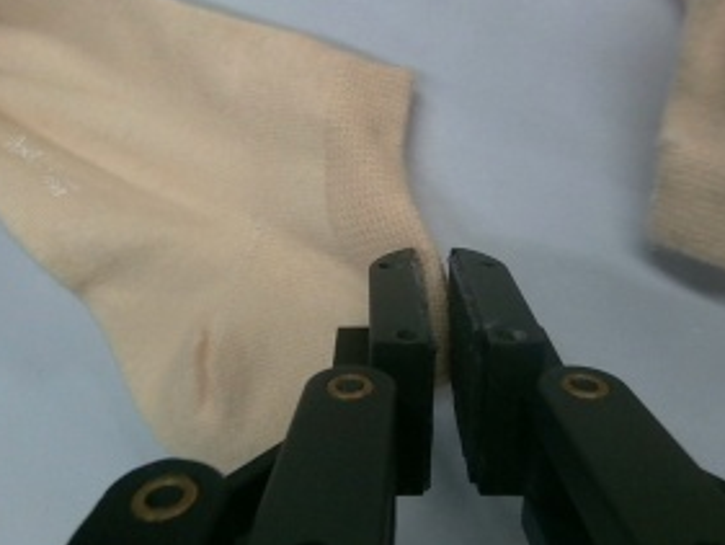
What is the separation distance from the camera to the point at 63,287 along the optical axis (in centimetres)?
14.3

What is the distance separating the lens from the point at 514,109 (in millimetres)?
123

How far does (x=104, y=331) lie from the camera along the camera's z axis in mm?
130

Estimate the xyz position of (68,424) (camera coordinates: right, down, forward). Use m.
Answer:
(-0.070, 0.036, 0.137)

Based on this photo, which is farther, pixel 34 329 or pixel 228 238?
pixel 34 329

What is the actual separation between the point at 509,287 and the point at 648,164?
51 millimetres

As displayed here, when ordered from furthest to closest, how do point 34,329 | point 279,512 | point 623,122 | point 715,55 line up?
point 34,329 → point 623,122 → point 715,55 → point 279,512

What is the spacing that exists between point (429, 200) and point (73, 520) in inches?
4.29

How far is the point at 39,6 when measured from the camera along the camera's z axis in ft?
0.532

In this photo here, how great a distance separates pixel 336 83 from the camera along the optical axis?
12.9 cm

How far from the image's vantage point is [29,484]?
0.136m

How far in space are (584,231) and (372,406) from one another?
68mm

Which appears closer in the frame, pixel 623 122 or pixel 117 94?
pixel 623 122

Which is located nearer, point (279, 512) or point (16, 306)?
point (279, 512)

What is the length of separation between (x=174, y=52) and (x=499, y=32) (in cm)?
7.8

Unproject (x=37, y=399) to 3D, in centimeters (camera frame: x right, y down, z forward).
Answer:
(-8.0, 3.1, 14.1)

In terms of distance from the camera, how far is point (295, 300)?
10.5 centimetres

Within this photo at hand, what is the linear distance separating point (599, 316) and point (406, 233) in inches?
1.69

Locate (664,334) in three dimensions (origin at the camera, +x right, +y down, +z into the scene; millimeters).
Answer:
(58, 12, 105)

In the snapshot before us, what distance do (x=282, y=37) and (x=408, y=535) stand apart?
11.2 cm

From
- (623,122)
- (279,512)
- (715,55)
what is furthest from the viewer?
(623,122)

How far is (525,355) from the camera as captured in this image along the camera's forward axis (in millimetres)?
73

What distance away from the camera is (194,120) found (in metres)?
0.131
